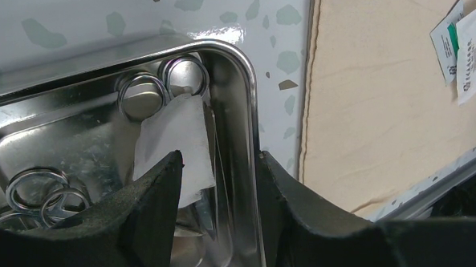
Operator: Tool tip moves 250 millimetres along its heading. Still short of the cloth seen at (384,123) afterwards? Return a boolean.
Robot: False
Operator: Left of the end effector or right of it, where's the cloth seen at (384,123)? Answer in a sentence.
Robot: Aligning the TCP with the cloth seen at (384,123) requires a shift to the right.
